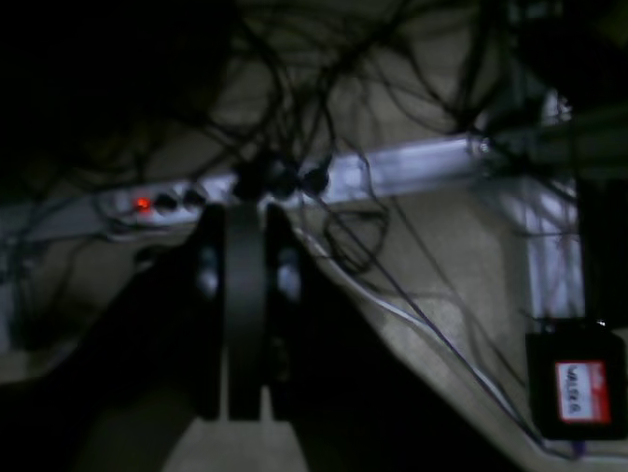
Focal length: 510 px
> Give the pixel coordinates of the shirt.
can't see any shirt
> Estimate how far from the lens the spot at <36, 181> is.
0.744 m
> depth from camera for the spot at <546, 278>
0.681 m
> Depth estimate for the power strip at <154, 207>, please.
0.660 m
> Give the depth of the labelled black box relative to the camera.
0.670 m
